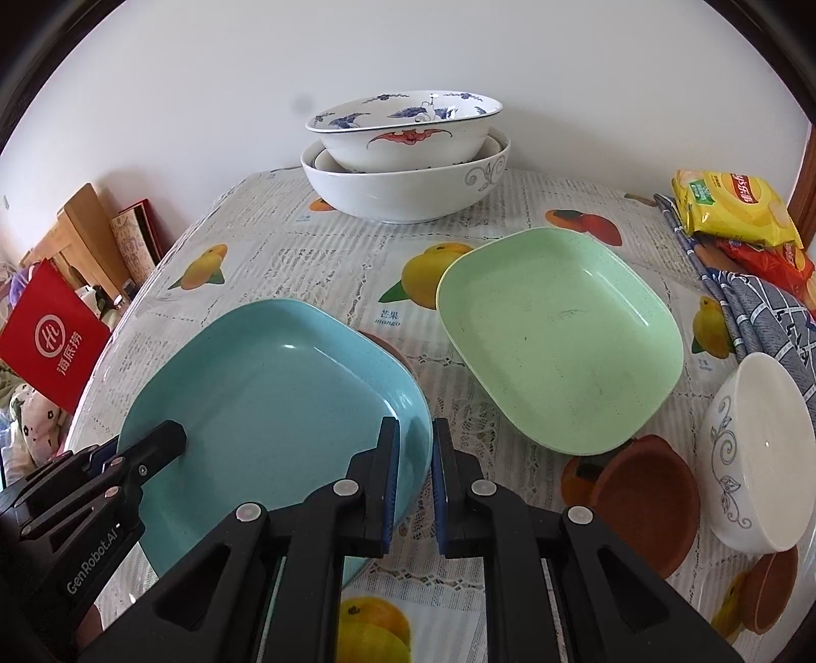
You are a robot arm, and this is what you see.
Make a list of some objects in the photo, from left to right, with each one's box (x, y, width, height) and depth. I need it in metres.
1. white bowl: [301, 128, 210, 95], 0.213 m
2. blue floral white bowl: [307, 90, 195, 83], 0.180 m
3. green plate: [437, 227, 247, 228], 0.183 m

